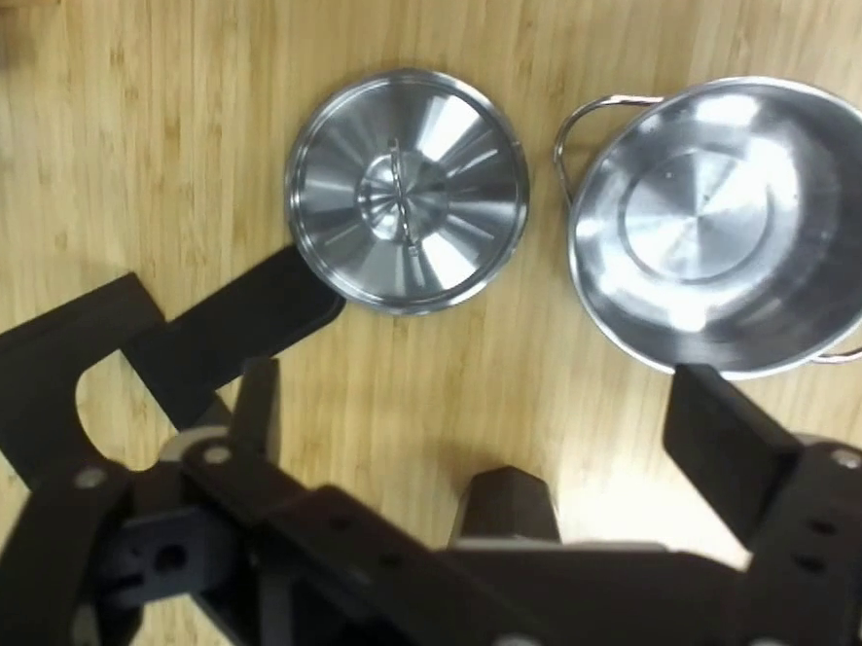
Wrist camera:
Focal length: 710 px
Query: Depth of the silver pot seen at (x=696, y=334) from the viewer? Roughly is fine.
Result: 32 centimeters from the camera.
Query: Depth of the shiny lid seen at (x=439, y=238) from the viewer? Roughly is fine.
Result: 36 centimeters from the camera.
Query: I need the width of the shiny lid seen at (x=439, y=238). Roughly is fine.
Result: I'd estimate 12 centimeters.
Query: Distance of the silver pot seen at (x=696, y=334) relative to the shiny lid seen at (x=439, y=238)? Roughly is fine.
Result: Straight line: 13 centimeters.
